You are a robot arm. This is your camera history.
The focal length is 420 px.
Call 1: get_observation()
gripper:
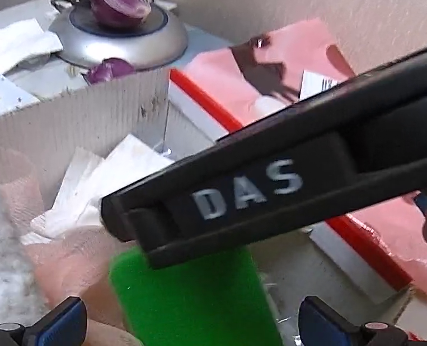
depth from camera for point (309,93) approximately 48.3 centimeters
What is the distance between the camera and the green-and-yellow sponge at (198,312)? approximately 19.0 centimeters
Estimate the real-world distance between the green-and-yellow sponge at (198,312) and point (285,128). approximately 14.0 centimeters
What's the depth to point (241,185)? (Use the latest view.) approximately 8.2 centimeters
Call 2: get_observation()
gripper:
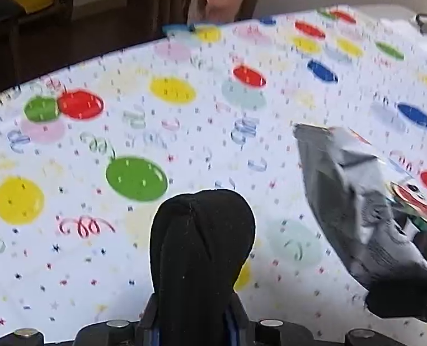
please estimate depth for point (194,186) approximately 33.3 centimeters
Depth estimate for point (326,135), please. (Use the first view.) approximately 7.0 centimeters
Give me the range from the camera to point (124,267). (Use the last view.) approximately 27.0 centimeters
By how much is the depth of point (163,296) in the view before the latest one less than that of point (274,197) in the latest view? 15.4 centimeters
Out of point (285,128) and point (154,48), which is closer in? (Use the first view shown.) point (285,128)
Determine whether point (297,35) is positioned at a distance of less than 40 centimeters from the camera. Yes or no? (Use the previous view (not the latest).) no
